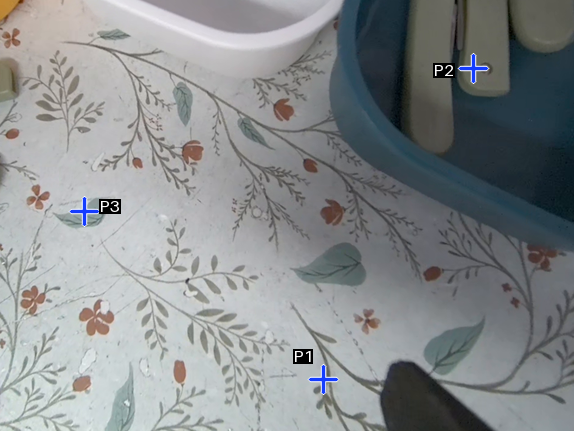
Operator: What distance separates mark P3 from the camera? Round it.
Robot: roughly 0.21 meters
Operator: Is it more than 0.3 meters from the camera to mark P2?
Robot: no
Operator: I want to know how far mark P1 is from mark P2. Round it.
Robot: roughly 0.16 meters
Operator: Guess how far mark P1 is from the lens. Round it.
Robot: roughly 0.22 meters
